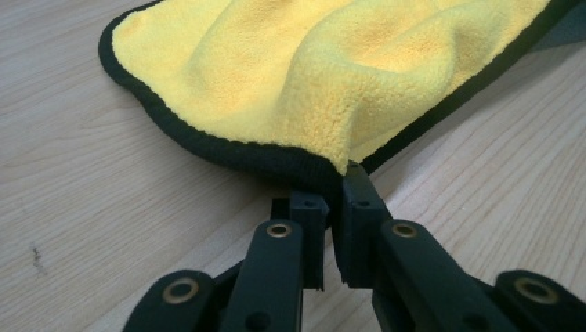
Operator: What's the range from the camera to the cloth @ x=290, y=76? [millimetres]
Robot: 113 mm
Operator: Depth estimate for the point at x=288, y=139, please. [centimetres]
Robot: 10.6 cm
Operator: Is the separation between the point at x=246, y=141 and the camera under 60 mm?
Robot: no
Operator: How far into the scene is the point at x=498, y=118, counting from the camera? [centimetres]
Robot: 16.4 cm
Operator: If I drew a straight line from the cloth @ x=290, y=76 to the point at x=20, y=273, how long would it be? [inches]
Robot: 5.6 in
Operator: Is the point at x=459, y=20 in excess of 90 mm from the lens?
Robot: yes
